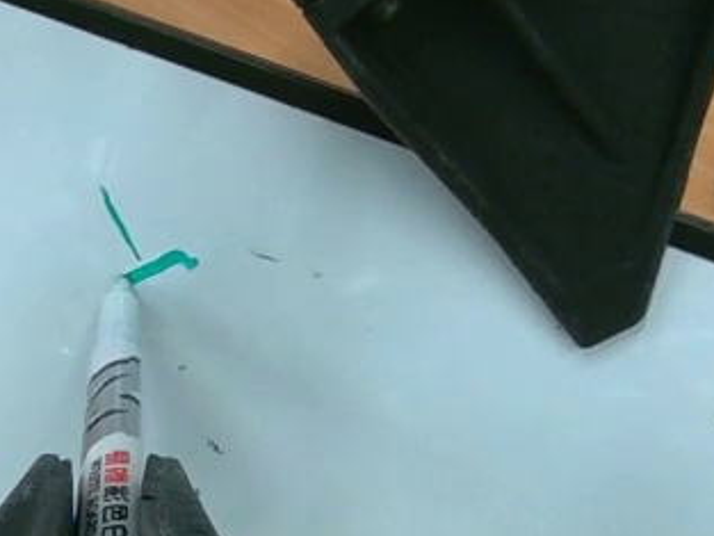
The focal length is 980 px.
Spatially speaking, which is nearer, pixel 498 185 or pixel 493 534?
pixel 498 185

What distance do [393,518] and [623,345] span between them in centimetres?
5.8

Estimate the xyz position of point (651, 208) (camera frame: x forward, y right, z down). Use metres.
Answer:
(0.170, 0.045, -0.009)

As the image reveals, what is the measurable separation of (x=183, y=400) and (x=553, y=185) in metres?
0.085

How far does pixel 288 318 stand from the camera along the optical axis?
0.632ft

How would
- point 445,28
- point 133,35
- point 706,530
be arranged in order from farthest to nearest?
point 706,530
point 133,35
point 445,28

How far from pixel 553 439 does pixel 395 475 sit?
31mm

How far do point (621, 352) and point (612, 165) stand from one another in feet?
0.128

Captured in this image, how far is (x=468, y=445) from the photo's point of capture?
198 millimetres

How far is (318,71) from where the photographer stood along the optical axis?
441mm

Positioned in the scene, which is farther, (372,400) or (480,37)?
(372,400)

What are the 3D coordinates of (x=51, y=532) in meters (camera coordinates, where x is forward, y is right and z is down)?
(0.105, -0.034, 0.030)

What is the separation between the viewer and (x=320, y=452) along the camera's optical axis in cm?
20.3

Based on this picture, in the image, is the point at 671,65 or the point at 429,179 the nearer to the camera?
the point at 671,65

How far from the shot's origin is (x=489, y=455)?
0.198 metres

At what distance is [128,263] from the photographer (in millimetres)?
193

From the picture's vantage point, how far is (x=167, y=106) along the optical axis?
181mm

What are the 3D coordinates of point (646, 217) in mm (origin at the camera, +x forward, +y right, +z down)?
(171, 45, -8)

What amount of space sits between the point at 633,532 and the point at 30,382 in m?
0.127

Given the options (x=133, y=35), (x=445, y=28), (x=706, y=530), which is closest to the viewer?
(x=445, y=28)

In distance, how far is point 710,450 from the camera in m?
0.193

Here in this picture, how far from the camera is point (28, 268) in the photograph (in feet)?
0.645

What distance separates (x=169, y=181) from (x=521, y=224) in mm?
64
